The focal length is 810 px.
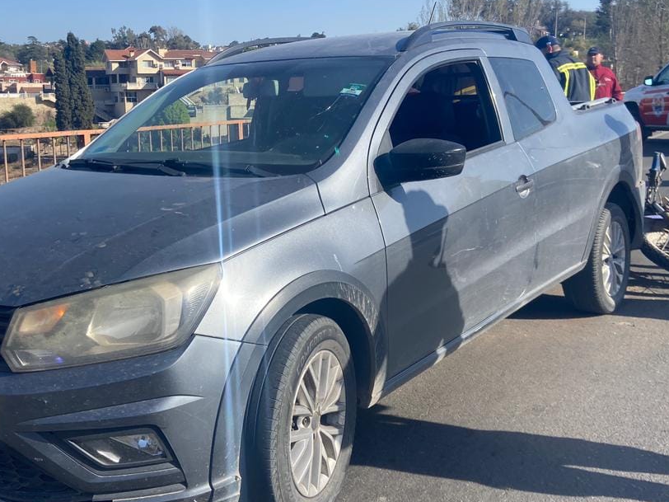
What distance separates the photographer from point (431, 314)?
148 inches

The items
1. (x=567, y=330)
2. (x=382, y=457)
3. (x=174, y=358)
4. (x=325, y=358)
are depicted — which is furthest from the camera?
(x=567, y=330)

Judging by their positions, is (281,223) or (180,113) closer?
(281,223)

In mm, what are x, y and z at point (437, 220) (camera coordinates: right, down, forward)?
(467, -140, 3744)

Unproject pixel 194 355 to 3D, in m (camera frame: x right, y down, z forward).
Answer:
(-0.45, 0.34, 2.59)

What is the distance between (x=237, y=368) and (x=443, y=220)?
1.46 meters

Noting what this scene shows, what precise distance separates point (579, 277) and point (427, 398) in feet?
5.66

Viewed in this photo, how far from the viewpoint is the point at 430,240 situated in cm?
369

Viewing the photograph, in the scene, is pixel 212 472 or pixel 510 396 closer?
pixel 212 472

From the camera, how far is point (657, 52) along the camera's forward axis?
42.7m

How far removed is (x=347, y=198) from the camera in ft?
10.9

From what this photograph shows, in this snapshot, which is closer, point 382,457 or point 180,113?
point 382,457

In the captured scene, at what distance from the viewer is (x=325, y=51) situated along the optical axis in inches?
168

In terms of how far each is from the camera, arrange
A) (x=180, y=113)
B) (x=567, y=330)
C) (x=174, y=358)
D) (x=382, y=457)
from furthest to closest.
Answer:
1. (x=567, y=330)
2. (x=180, y=113)
3. (x=382, y=457)
4. (x=174, y=358)

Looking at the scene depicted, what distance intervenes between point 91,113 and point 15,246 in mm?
15048

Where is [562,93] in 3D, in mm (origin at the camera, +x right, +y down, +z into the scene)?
(1449, -1008, 5289)

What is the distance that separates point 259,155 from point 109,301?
51.1 inches

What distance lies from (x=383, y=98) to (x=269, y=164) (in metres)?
0.63

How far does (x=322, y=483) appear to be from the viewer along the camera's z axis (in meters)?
3.18

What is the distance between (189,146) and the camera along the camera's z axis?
13.1 feet

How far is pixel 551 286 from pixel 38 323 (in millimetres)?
3310

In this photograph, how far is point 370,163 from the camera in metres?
3.48

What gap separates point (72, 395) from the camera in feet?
8.22
